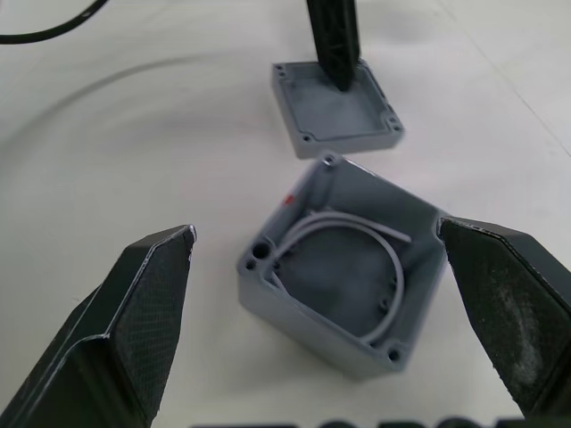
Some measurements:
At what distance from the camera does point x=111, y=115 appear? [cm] Roughly 20 cm.
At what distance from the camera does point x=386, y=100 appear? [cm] Roughly 23 cm.
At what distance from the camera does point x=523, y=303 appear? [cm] Roughly 7 cm.
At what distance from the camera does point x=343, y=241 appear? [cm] Roughly 18 cm.
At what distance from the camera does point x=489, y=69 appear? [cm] Roughly 28 cm.
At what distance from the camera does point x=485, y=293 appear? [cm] Roughly 8 cm.
